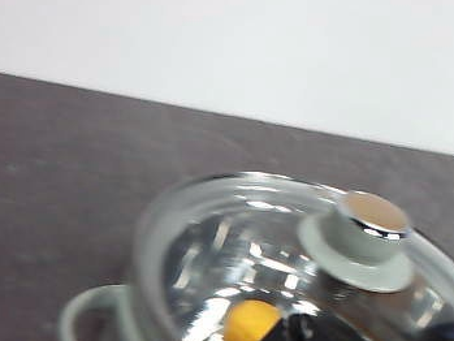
**If every pixel's x is replaced by image width minus x, does the steamer then sit to the right or left of the orange-yellow corn?**
Right.

**For a viewer looking at a mirror reflection of this photo, which item sits on the right-hand side, the steamer or the orange-yellow corn?**
The steamer.

